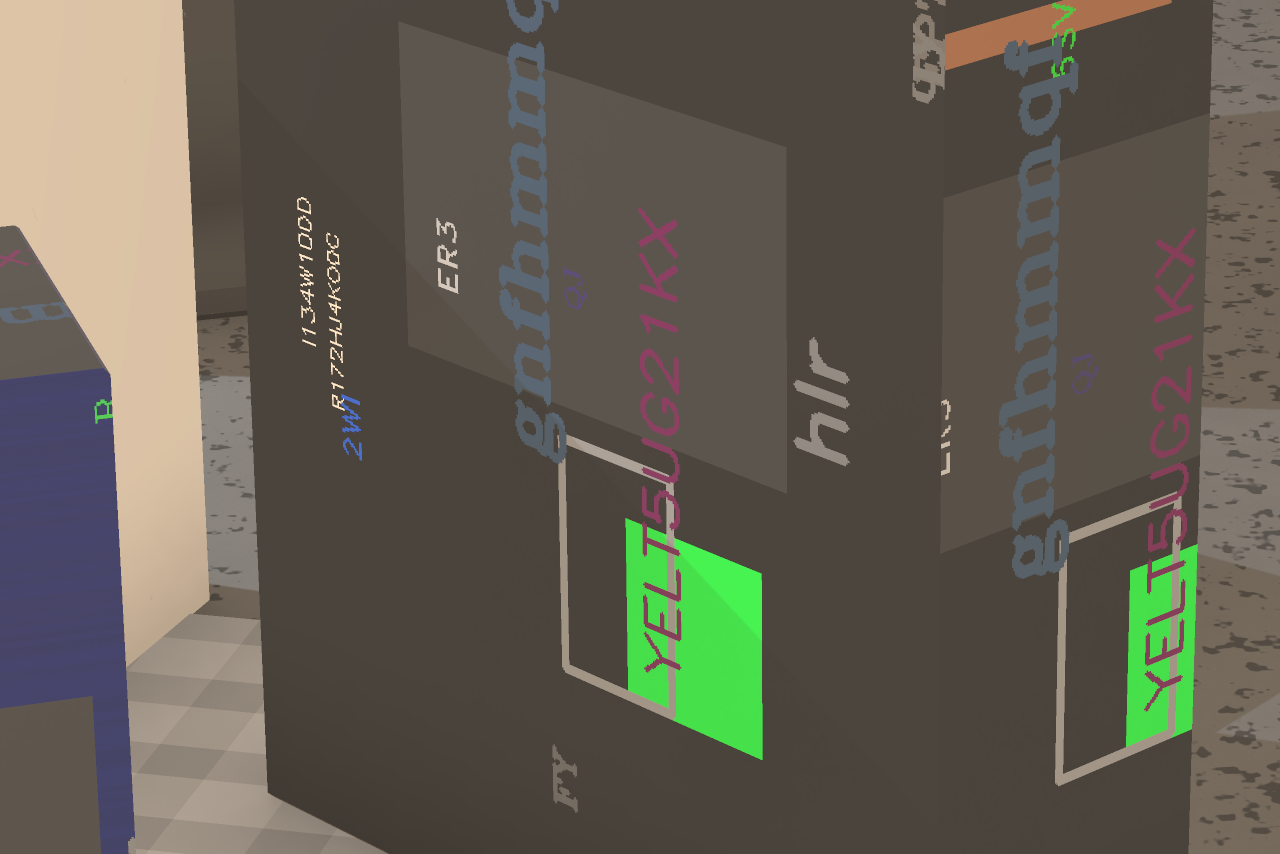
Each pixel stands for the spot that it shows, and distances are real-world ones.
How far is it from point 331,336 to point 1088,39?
0.175m

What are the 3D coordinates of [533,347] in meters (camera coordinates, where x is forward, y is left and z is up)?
(0.875, 0.018, 0.013)

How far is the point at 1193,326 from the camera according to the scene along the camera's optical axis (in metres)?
0.839

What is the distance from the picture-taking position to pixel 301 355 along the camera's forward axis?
0.926 metres

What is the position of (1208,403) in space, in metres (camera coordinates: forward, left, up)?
(1.156, -0.127, 0.005)

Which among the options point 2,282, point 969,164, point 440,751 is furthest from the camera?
point 440,751

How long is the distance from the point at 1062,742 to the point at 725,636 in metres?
0.058

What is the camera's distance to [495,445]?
0.890 m

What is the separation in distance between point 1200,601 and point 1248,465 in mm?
76

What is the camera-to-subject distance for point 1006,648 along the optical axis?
0.828 metres

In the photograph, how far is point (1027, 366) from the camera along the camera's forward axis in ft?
2.669

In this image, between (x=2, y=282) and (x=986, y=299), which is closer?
(x=2, y=282)

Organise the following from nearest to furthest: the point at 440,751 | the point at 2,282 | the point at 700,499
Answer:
the point at 2,282, the point at 700,499, the point at 440,751

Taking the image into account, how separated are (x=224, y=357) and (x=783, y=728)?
366 mm

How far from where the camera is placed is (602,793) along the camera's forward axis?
0.892m

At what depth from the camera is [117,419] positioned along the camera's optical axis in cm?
100.9

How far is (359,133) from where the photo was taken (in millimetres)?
896

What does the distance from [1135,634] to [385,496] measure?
0.145 m

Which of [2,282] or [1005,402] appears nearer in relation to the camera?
[2,282]

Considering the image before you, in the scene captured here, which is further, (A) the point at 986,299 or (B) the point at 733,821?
(B) the point at 733,821

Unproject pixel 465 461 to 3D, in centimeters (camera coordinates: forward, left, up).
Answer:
(89.7, 3.0, -0.6)

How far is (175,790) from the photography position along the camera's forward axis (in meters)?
0.973

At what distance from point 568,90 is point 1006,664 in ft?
0.390
